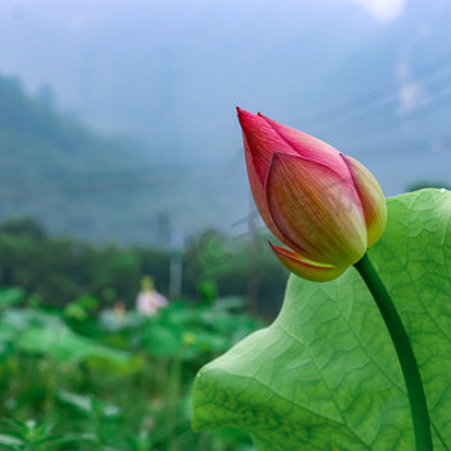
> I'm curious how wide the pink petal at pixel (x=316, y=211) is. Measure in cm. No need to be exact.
5 cm
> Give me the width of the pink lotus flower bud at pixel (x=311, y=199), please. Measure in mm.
63 mm
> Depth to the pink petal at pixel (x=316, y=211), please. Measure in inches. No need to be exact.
21 in
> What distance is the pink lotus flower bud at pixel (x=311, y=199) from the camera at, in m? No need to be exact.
0.53 m
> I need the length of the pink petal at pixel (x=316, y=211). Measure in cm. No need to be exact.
8 cm
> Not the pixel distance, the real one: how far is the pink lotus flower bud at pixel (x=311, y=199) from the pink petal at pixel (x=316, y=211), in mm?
7 mm
